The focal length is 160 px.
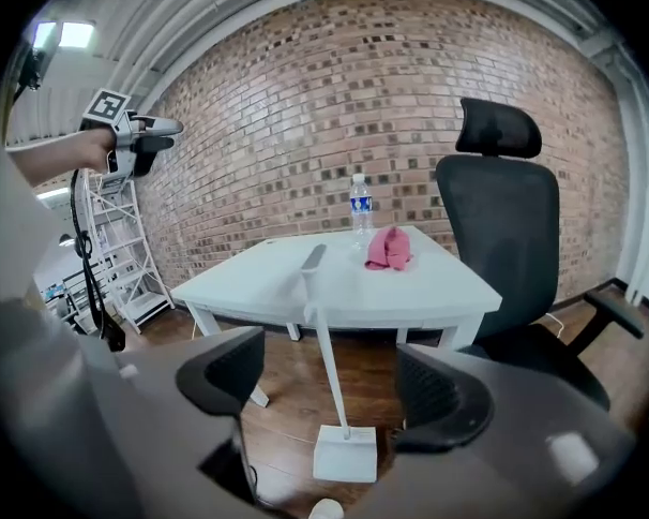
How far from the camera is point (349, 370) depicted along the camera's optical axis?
80.9cm

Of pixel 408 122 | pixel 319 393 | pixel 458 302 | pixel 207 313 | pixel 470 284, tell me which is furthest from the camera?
pixel 319 393

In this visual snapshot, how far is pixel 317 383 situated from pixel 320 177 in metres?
1.07

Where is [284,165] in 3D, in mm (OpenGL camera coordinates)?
(-205, 472, -728)

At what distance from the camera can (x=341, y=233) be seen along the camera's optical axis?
0.76 meters

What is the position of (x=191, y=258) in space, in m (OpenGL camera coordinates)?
(-1.165, -0.005, -1.177)

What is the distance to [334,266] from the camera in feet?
1.32

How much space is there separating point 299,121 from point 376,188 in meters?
0.50

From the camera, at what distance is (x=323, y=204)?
2.490 ft

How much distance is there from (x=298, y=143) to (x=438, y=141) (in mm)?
654

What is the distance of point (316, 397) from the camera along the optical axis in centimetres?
68.7

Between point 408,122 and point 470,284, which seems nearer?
point 470,284

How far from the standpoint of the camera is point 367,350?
0.92 metres

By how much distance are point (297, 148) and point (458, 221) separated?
741mm

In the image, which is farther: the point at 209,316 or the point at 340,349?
the point at 340,349

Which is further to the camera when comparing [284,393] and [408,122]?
[284,393]

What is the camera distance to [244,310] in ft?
0.98

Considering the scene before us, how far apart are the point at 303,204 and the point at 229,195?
0.49 m

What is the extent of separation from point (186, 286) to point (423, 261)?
0.67 m

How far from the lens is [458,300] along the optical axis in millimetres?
205

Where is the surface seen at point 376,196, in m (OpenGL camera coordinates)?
(0.238, 0.287, -0.687)

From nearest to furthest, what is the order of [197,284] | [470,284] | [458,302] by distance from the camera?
[458,302] < [470,284] < [197,284]

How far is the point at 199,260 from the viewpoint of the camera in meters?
1.15
